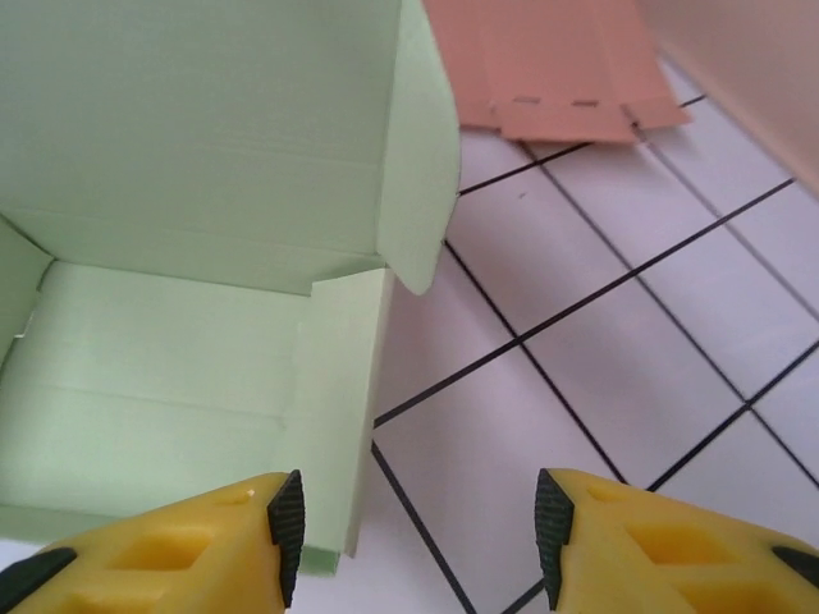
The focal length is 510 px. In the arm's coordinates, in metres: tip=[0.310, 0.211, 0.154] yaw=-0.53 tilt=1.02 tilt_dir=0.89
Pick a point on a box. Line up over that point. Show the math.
Box: at (223, 166)
Spot straight below the gripper: (364, 547)
Gap right in the picture ≈ -0.055 m
Gap up in the picture ≈ 0.107 m
Picture right, in the arm's axes = (cos(yaw), sin(yaw)) = (cos(-0.53), sin(-0.53)) = (0.863, -0.506)
Picture up, in the arm's axes = (-sin(yaw), cos(yaw)) = (0.506, 0.863)
Move = gap right · picture right + gap up · picture up = -0.055 · (0.863, -0.506) + 0.107 · (0.506, 0.863) = (0.007, 0.120) m
Goal = tip + move = (0.310, 0.211) + (0.007, 0.120) = (0.317, 0.331) m
Length of the move = √(0.007² + 0.120²) = 0.120 m
Lined up already (within 0.02 m)? 0.120 ≥ 0.02, so no
